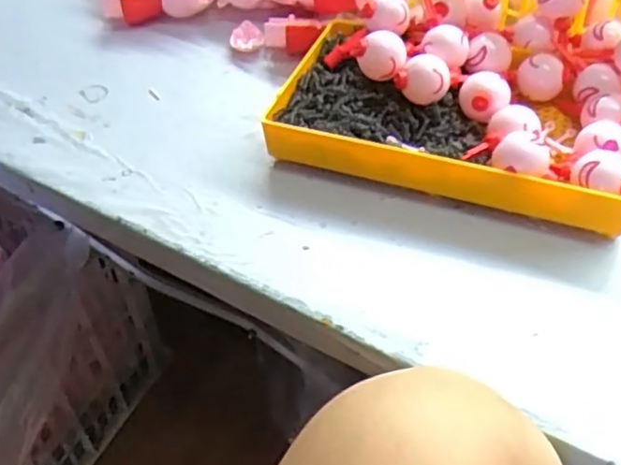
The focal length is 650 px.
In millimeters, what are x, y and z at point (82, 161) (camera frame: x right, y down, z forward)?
(-168, -53, 479)

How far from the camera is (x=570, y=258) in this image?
39.6 centimetres

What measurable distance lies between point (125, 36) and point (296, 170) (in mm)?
269

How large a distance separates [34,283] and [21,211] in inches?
12.99

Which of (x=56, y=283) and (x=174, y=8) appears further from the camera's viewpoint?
(x=56, y=283)

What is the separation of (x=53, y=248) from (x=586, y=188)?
70.3 centimetres

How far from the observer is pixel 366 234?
418mm

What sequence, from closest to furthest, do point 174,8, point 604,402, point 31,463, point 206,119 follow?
point 604,402
point 206,119
point 174,8
point 31,463

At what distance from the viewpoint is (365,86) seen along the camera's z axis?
46.1 centimetres

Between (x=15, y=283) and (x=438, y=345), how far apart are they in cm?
67.0

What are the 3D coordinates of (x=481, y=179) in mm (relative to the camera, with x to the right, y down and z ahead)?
(106, -33, 395)

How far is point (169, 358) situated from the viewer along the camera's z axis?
118.2 centimetres

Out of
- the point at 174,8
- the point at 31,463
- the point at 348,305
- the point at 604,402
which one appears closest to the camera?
the point at 604,402

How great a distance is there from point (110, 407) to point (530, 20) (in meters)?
0.939

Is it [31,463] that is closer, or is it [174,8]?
[174,8]

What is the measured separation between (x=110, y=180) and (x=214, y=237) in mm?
100

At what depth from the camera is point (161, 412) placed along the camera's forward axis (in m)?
1.183

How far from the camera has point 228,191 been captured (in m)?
0.450

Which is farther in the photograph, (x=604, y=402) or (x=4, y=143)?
(x=4, y=143)

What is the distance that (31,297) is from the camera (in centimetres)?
82.8

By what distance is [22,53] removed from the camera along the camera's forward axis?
60.6cm

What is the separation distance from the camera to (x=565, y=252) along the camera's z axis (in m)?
0.399

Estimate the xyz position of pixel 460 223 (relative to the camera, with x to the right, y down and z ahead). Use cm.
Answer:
(9.7, -0.6, 41.7)
